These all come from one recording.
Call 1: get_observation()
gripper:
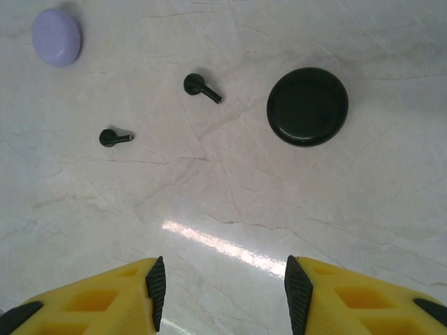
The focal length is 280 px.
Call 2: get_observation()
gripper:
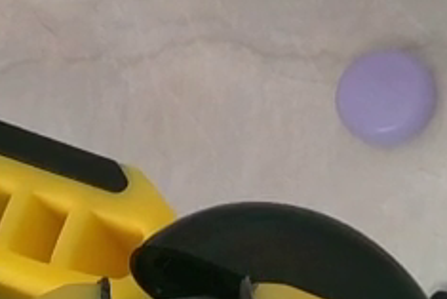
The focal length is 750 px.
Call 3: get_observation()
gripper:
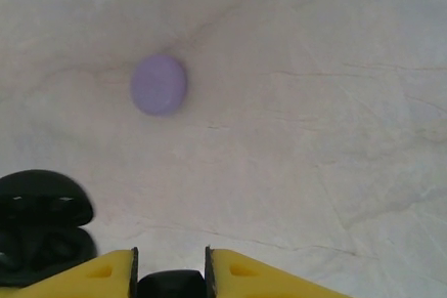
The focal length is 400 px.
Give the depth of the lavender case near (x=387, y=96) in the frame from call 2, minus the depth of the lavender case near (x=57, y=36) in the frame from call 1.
5.2 inches.
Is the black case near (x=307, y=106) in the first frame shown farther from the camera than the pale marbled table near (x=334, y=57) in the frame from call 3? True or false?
False.
